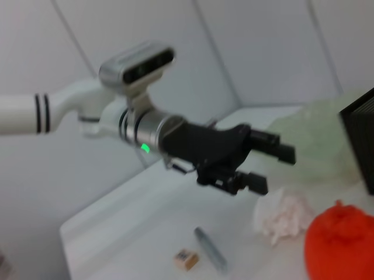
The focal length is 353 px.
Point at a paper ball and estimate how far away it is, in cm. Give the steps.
Position in the image: (283, 216)
Edges: (256, 231), (305, 198)
Span in the image = √((305 - 256)² + (231 - 198)²) = 59 px
Real span ≈ 7.2 cm
Depth = focal length · real span / span in the image = 353 · 7.2 / 59 = 43.1 cm
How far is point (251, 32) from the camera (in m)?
0.847
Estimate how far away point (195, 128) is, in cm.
40.5
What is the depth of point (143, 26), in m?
0.939
